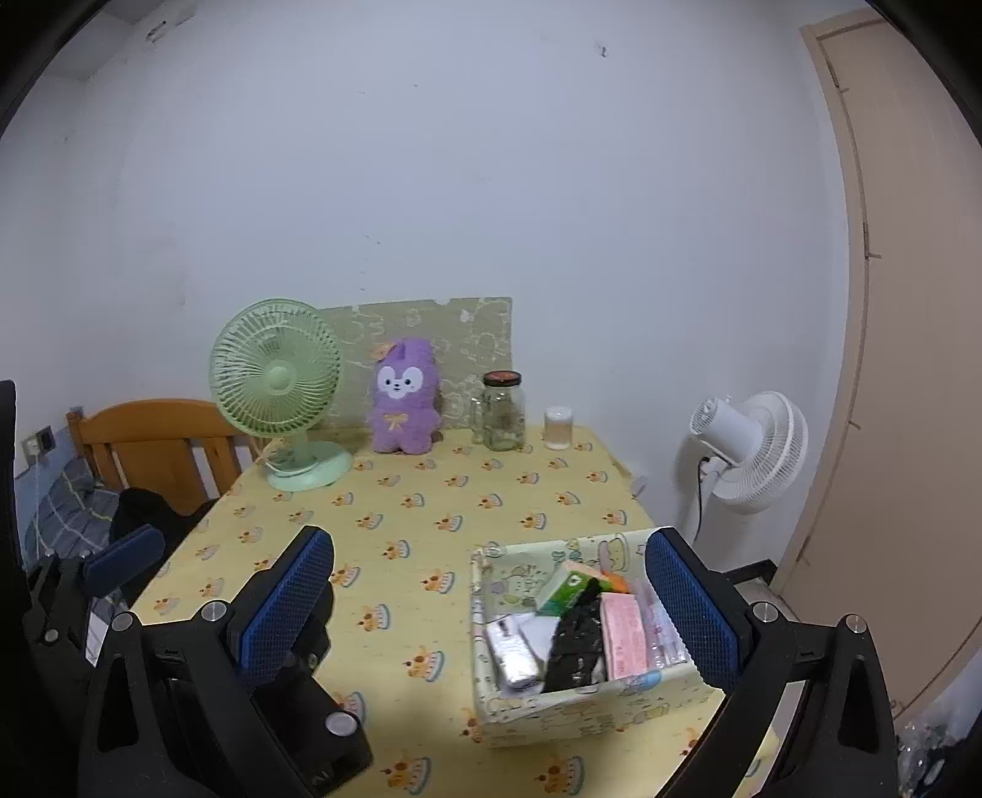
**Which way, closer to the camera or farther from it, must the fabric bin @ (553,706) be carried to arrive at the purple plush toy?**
Farther

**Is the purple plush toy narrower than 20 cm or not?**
Yes

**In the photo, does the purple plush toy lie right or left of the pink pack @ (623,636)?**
Left

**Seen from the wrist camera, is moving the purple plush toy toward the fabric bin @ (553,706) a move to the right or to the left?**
Right

